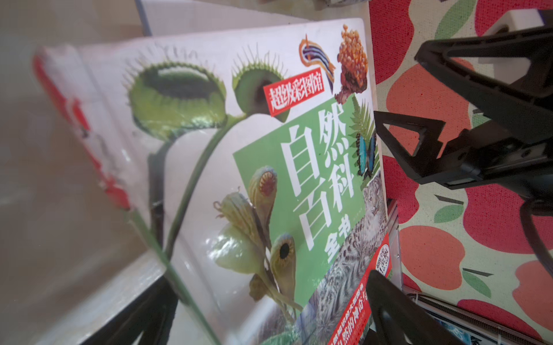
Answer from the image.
Q1. lateral/vertical alignment correction for the book @ (x=223, y=126)
Use metres.
A1. 0.020 m to the left; 0.067 m up

Q2. fingertips to the book @ (x=223, y=126), forward component along the gripper's pointing direction only? Use metres.
A2. 0.014 m

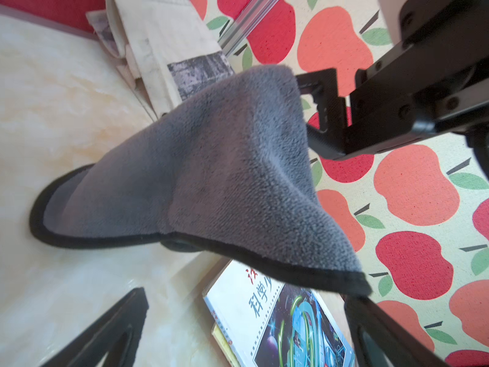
Q3. lateral/vertical alignment correction for the book @ (x=272, y=317)
Use metres.
A3. 0.034 m to the right; 0.176 m down

Q4. fingertips to the book @ (x=272, y=317), forward component along the gripper's pointing direction only? Use metres.
A4. 0.096 m

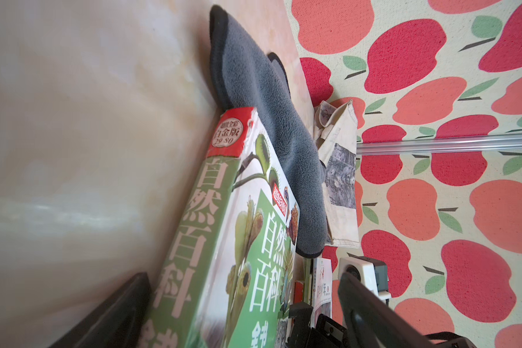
Q5. lateral/vertical alignment correction for the grey fleece cloth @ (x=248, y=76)
Use metres.
A5. 0.003 m to the right; 0.081 m up

Q6. fingertips to the grey fleece cloth, forward component along the gripper's pointing direction only? Use metres.
A6. 0.091 m

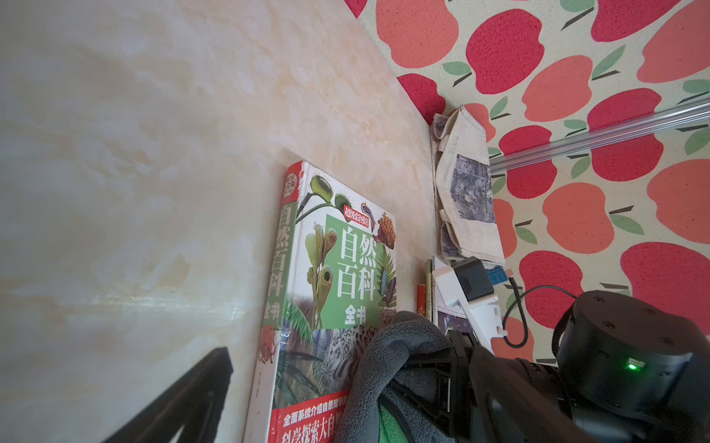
Q7. fingertips to the grey cloth @ (x=410, y=336), forward component along the gripper's pointing direction only? Use metres.
A7. 0.104 m

